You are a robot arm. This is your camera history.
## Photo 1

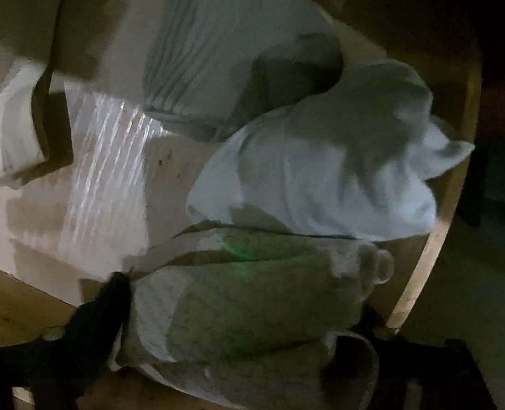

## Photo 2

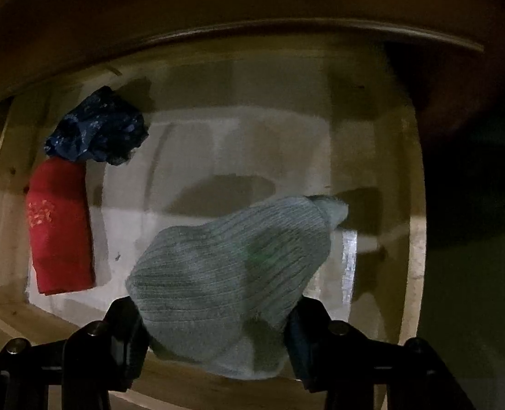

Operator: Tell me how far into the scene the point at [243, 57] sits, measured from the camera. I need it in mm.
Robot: The camera sees the point at [243, 57] at a depth of 246 mm.
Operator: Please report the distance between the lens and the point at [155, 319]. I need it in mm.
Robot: The camera sees the point at [155, 319] at a depth of 83 mm.
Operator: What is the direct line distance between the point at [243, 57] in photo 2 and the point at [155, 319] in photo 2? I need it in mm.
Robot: The vector from the point at [243, 57] in photo 2 to the point at [155, 319] in photo 2 has a length of 242 mm.
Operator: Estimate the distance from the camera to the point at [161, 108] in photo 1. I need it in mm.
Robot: As far as I can tell, the point at [161, 108] in photo 1 is 121 mm from the camera.
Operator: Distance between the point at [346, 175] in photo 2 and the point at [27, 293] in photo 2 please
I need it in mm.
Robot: Straight-line distance, the point at [346, 175] in photo 2 to the point at [27, 293] in photo 2: 353 mm.
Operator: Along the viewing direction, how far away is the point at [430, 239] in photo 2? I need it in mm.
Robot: The point at [430, 239] in photo 2 is at a depth of 196 mm.
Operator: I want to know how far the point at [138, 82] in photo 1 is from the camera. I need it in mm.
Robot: Seen from the camera, the point at [138, 82] in photo 1 lies at a depth of 117 mm.
